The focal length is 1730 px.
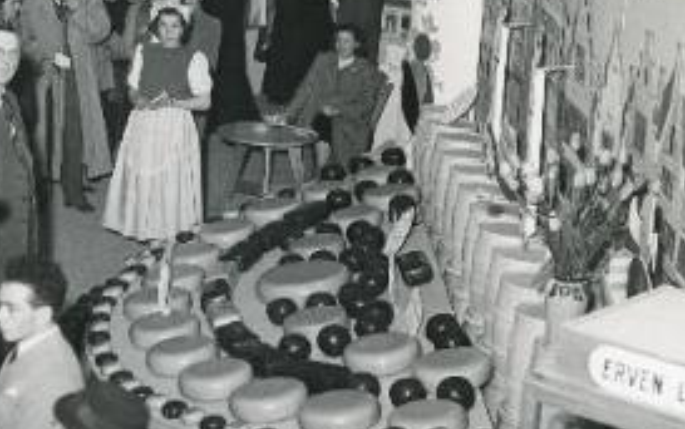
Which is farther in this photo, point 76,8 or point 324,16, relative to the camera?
point 324,16

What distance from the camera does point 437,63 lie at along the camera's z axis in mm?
10610

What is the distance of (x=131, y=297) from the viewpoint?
842 cm

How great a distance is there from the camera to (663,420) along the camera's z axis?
4096 mm

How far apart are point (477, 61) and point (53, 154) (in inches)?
136

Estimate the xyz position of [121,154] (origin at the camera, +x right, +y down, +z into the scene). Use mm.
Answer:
(-1367, -372, 10642)

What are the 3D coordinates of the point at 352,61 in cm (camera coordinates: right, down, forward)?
(7, -107, 1207)

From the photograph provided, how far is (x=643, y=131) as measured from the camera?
22.7ft

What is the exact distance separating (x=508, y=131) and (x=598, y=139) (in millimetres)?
1617

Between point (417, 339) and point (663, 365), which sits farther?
point (417, 339)

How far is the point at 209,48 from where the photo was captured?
11310 mm

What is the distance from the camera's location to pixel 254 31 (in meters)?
16.8

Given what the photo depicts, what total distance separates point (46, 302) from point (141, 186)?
5.12 m

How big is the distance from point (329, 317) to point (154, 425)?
1056mm

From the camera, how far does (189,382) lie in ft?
24.2

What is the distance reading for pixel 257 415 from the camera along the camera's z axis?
23.2 ft

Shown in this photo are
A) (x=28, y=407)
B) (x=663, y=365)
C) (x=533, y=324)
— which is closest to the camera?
(x=663, y=365)

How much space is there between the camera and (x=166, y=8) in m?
10.2

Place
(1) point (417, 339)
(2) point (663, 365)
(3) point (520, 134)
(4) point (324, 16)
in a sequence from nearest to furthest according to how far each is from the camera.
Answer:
(2) point (663, 365) < (1) point (417, 339) < (3) point (520, 134) < (4) point (324, 16)

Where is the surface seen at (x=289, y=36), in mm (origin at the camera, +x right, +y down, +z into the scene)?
(-435, -1478, 14316)

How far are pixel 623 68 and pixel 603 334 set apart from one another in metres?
3.21

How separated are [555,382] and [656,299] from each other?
1.78 ft

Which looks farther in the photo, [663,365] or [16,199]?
[16,199]
